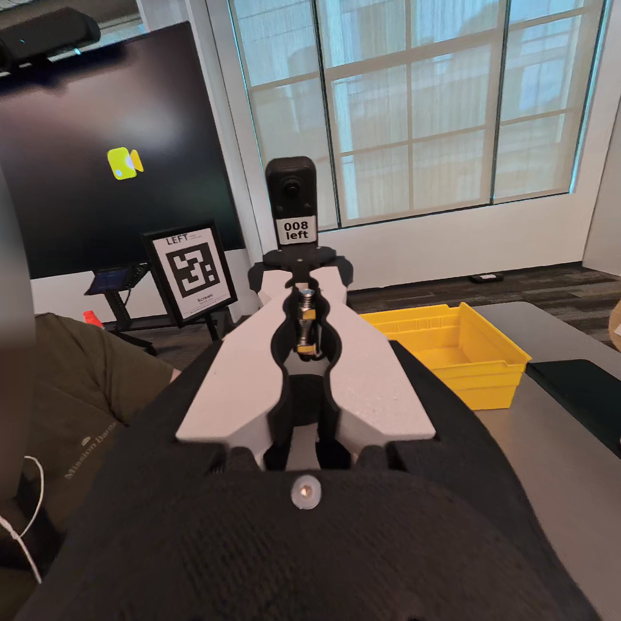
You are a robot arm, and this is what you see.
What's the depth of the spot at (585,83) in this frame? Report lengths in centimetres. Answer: 226.0 cm
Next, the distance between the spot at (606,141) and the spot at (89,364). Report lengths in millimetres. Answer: 3908 mm
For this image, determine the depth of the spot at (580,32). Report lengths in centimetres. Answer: 214.4 cm
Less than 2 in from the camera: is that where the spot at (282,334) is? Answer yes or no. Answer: No
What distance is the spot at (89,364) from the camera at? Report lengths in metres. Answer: 0.363 m
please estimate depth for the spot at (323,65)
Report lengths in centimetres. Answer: 235.4 cm
